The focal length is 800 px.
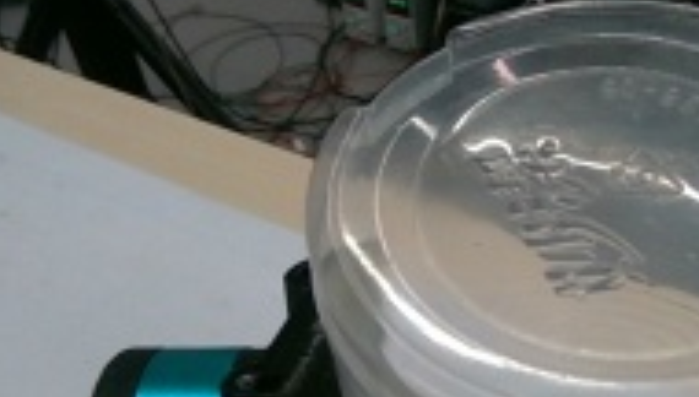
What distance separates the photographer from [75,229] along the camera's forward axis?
47.9 cm

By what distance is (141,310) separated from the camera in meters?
0.424

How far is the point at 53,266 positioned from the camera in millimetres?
457

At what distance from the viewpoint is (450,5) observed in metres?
1.630

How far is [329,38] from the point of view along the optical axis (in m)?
1.952

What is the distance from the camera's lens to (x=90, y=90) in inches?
24.89

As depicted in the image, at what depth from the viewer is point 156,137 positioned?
0.577m

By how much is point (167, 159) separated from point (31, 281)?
13.4 cm

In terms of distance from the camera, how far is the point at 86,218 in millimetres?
485

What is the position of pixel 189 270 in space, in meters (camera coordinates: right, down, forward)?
(-0.081, 0.039, 0.441)

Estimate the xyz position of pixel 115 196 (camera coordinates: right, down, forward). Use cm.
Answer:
(-13.0, 0.0, 49.6)

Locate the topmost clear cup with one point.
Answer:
[612,226]
